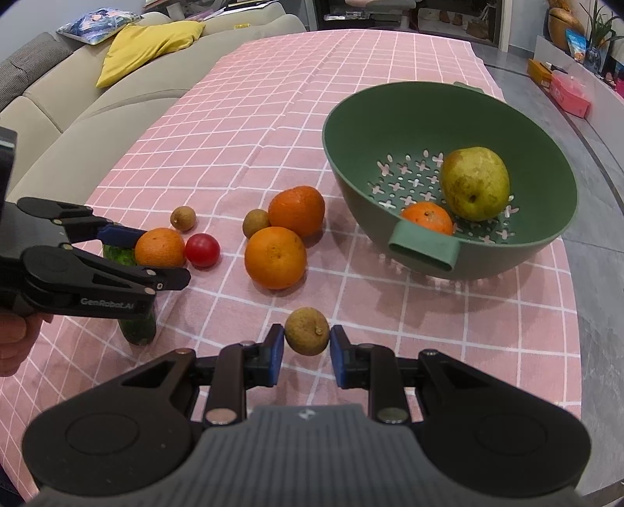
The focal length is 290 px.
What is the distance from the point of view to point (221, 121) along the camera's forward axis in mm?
390

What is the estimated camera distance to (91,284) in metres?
0.12

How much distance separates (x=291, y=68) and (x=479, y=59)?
17.43 inches

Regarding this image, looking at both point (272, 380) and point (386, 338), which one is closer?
point (272, 380)

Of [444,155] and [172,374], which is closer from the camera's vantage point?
[172,374]

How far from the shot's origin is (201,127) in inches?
15.59

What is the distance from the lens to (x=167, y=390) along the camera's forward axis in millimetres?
64

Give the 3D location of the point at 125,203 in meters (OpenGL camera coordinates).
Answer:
(-0.237, 0.076, -0.323)

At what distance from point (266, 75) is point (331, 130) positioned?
40.6cm

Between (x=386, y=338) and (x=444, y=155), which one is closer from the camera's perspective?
(x=386, y=338)

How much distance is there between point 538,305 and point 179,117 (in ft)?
1.87

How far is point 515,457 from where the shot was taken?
0.116 ft

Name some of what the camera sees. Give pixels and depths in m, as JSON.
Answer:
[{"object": "green colander bowl", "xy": [371, 129], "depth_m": 0.240}, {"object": "small brown longan", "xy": [307, 332], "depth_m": 0.135}, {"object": "tomato", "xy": [202, 250], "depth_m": 0.230}, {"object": "orange", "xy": [427, 217], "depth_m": 0.190}, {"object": "pear", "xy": [474, 185], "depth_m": 0.186}, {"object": "beige sofa", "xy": [98, 113], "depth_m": 0.641}]

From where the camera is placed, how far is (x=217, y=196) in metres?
0.29

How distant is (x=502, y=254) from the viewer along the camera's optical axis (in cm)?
12.6

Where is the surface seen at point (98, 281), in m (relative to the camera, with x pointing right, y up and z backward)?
(-0.120, -0.011, -0.137)

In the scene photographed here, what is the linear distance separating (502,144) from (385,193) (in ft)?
0.42

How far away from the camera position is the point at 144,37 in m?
0.82
